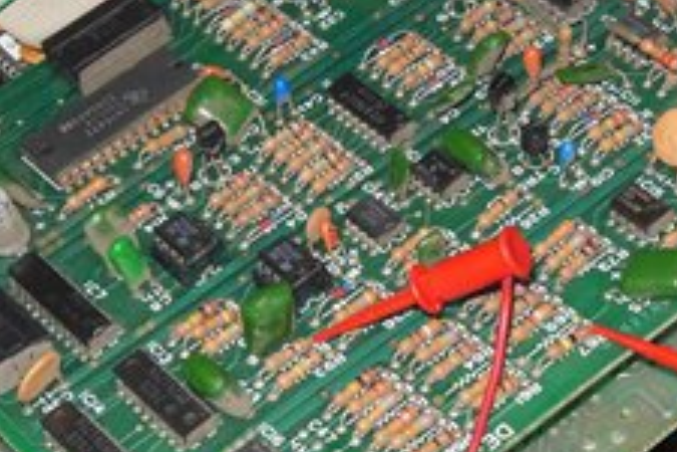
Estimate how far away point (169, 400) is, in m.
0.327
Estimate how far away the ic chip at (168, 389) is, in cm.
32.9
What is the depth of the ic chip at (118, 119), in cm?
37.5
